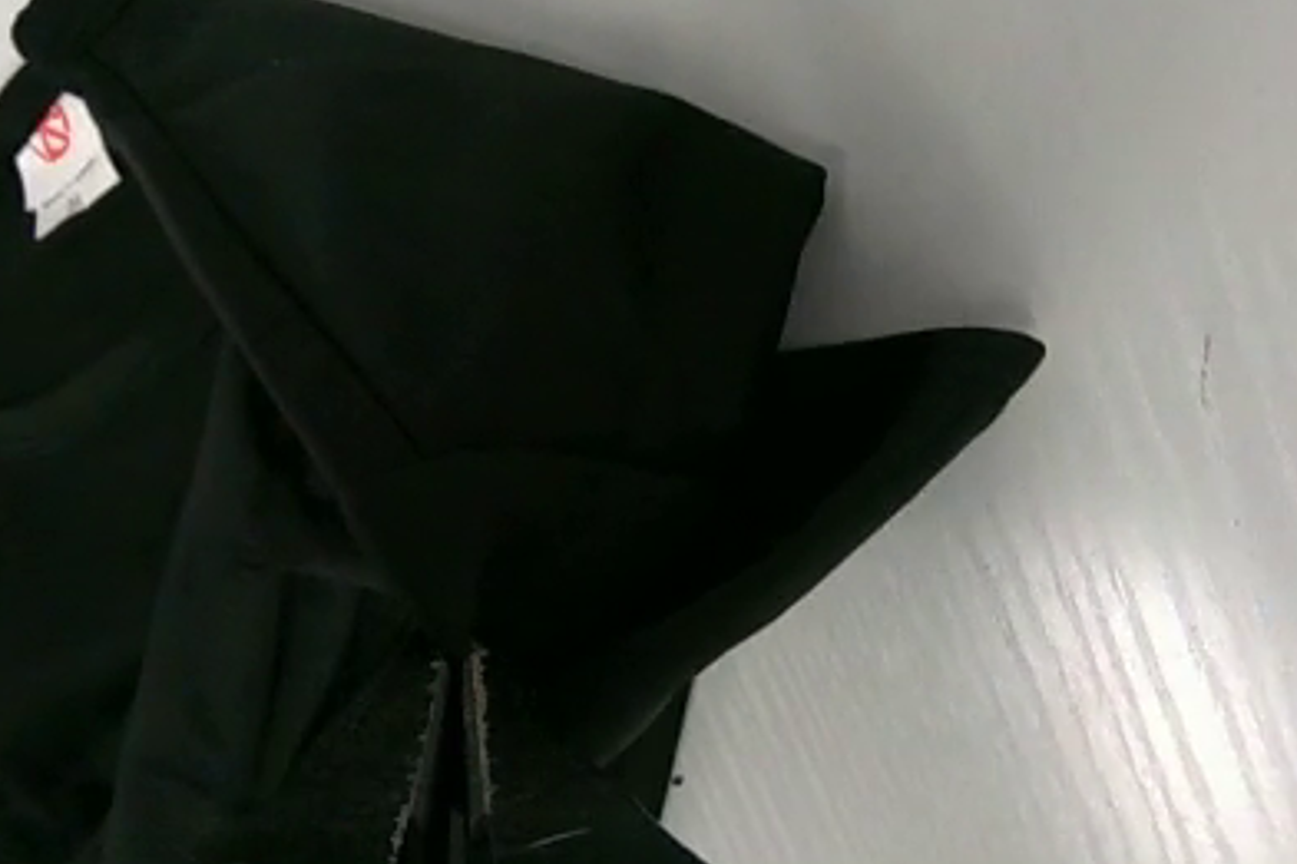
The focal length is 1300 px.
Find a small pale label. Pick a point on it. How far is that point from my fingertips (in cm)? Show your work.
Where the fingertips would meet: at (456, 642), depth ≈ 14.9 cm
Small pale label: at (64, 153), depth ≈ 29.1 cm
Forward = object depth − fingertip depth = 29.1 − 14.9 = 14.2 cm
Right of the fingertips ≈ -9.0 cm
Down from the fingertips ≈ -9.4 cm
Distance = √(forward² + right² + down²) = √(14.2² + (-9.0)² + (-9.4)²) = 19.3 cm
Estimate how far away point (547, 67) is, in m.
0.215
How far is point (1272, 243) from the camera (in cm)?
18.1
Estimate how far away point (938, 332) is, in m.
0.206
